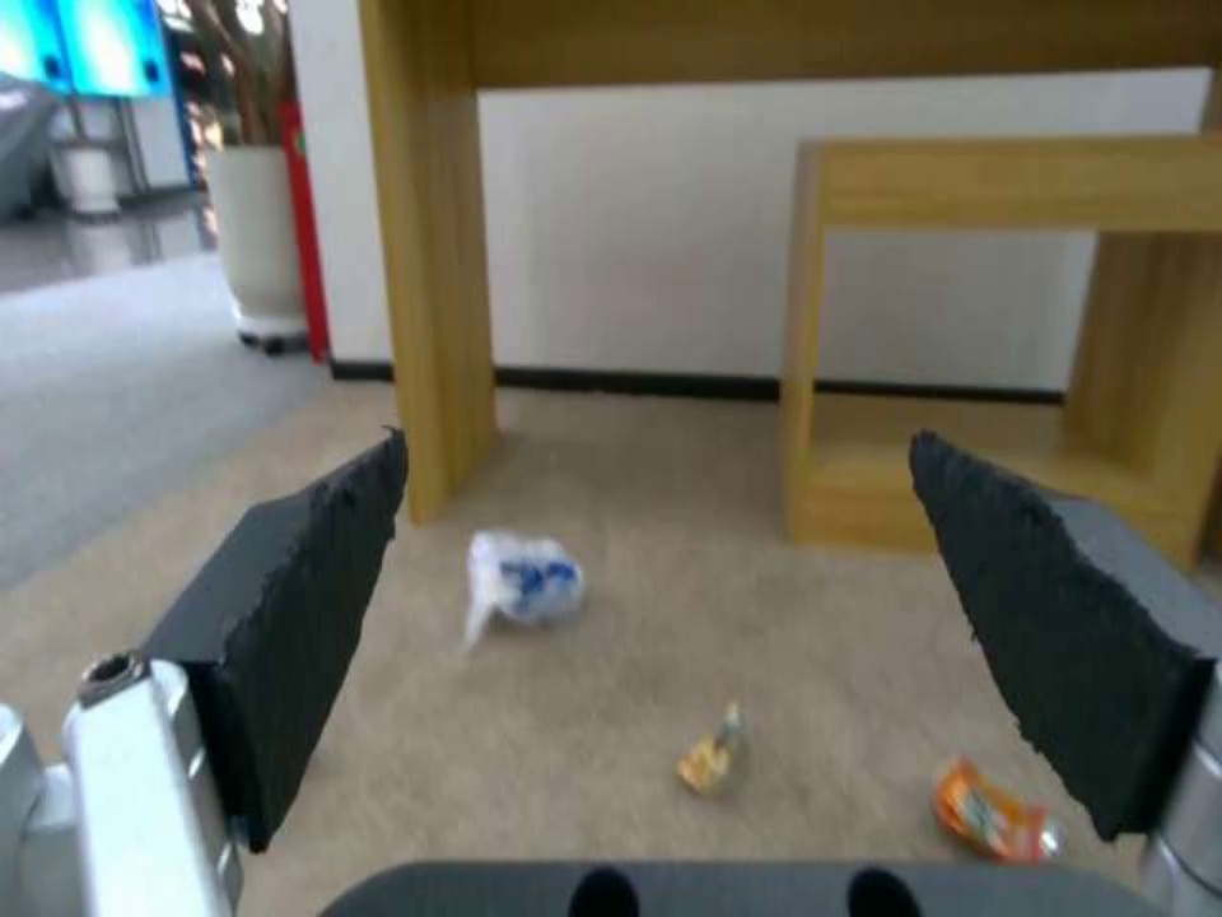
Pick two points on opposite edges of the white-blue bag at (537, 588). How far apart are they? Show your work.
Physical size ≈ 15.9 cm
Opposite edges: (467, 588), (583, 588)
Size in pixels = 583 − 467 = 116 px
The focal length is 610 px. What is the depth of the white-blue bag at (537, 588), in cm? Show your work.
Depth = focal length × physical size / size in pixels = 610 × 15.9 / 116 = 83.6 cm
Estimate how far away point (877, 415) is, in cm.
120.8
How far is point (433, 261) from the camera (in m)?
1.074
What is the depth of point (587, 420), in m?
1.464
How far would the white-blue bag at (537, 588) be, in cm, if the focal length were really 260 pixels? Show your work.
Depth = focal length × physical size / size in pixels = 260 × 15.9 / 116 = 35.6 cm
